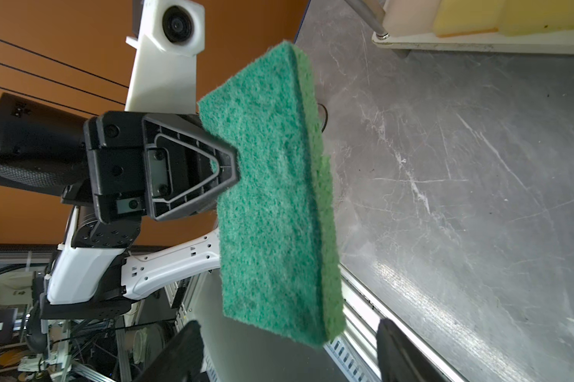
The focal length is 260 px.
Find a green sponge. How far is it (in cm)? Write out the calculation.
Pixel: (280, 275)
Edge pixels: (255, 61), (288, 336)
Size in the image = sqrt((288 - 255)^2 + (336 - 61)^2) = 277 px
Real size: about 11.2 cm
Distance from the camera = focal length * real size / size in the image = 260 * 11.2 / 277 = 10.5 cm
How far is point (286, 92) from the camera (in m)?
0.105
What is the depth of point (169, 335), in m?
1.341
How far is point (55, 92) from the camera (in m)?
0.493
